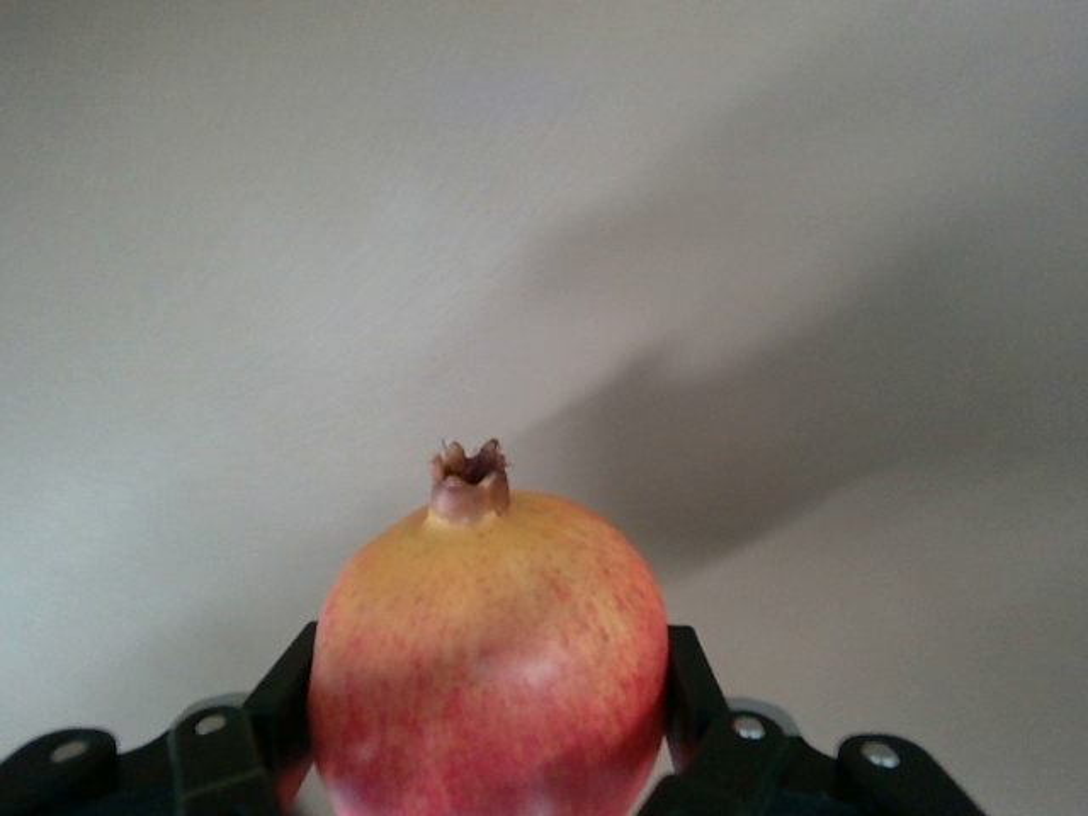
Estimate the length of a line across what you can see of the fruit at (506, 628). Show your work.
True span ≈ 6.9 cm
Edges: (318, 628), (665, 628)
Span in pixels = 665 - 318 = 347 px
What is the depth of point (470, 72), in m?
0.217
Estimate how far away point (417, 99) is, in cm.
22.2
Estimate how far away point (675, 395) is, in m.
0.236
